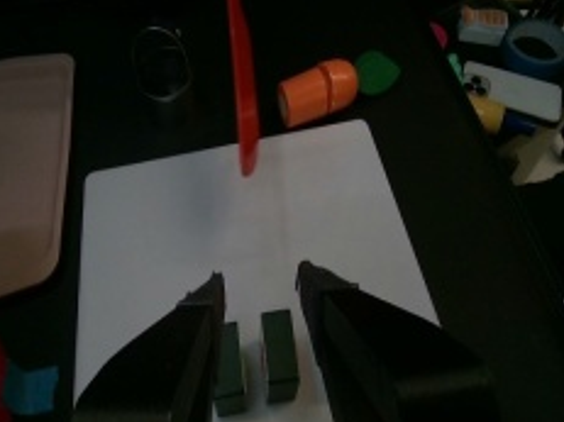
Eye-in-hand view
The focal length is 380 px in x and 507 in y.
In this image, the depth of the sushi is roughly 234 mm.
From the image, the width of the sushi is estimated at 20 mm.
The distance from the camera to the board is 321 mm.
